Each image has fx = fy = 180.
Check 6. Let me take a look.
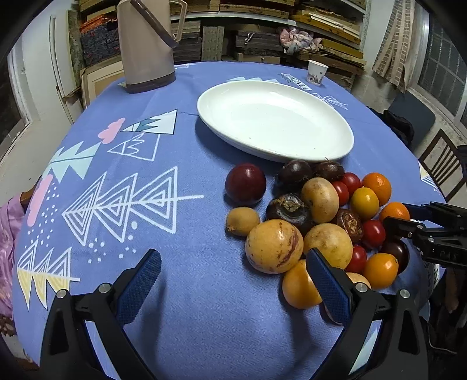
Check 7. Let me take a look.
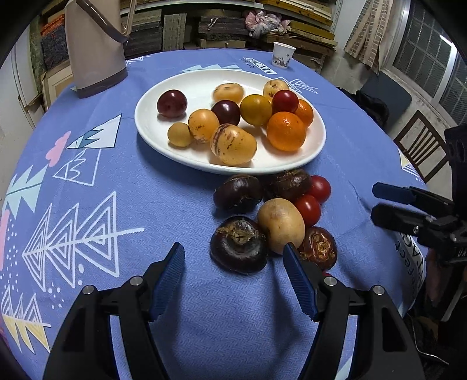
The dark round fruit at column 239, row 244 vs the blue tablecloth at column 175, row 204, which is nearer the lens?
the dark round fruit
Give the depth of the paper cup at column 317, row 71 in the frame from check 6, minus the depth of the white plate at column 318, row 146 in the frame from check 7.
0.262 m
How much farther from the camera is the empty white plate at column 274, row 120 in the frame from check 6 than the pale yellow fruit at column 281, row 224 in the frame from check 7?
0.157 m
